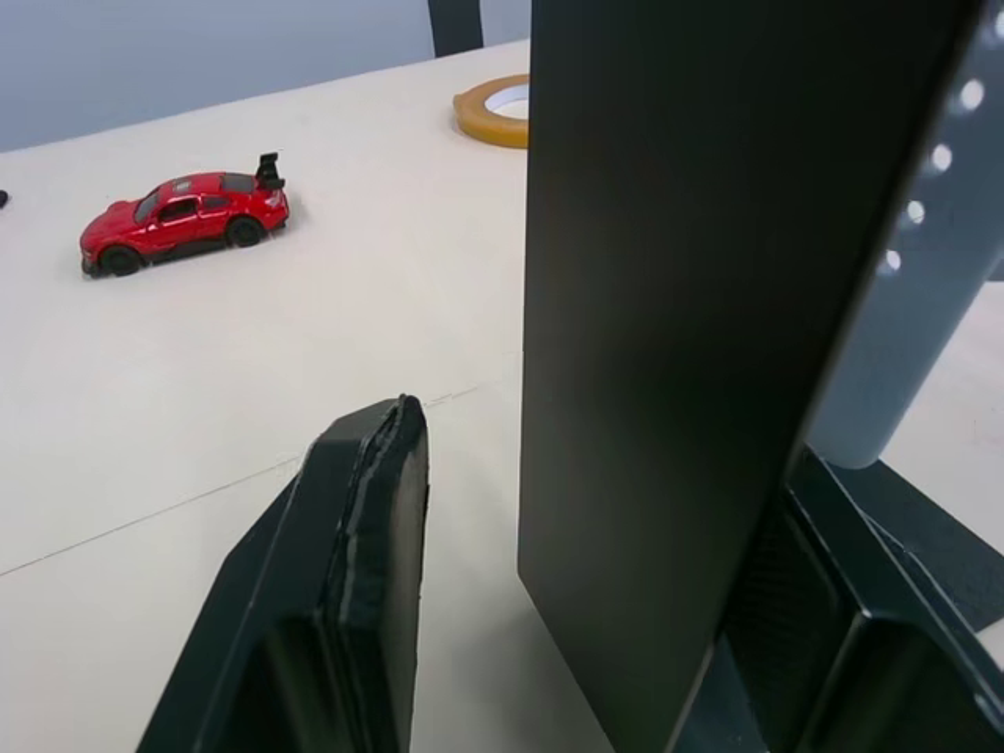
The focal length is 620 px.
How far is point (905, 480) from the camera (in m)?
0.172
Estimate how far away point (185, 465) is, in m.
0.202
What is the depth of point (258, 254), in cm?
30.8
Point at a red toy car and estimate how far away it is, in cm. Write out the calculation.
Position in the image: (207, 210)
Edge pixels: (81, 248), (283, 193)
Span in the image = sqrt((283 - 81)^2 + (248 - 193)^2) = 209 px
True span: about 9.9 cm
Depth = focal length * true span / span in the image = 620 * 9.9 / 209 = 29.4 cm
